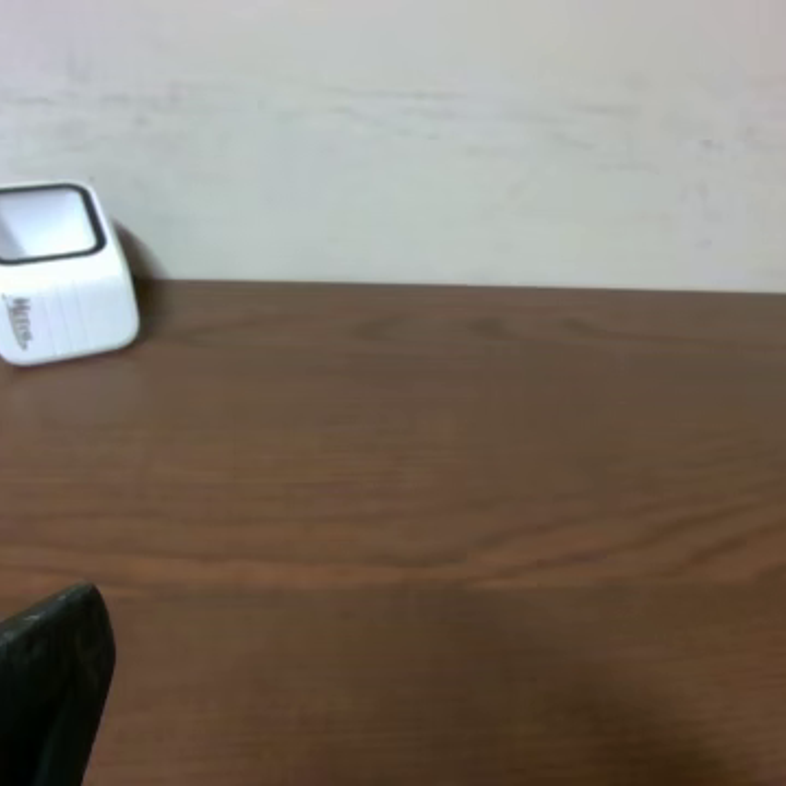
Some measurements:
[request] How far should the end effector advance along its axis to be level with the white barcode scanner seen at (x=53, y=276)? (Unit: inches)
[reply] 14.1
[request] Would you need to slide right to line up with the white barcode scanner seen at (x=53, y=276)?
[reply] nope
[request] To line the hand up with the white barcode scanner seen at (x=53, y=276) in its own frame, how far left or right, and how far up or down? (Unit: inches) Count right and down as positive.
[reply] -10.2, 1.9
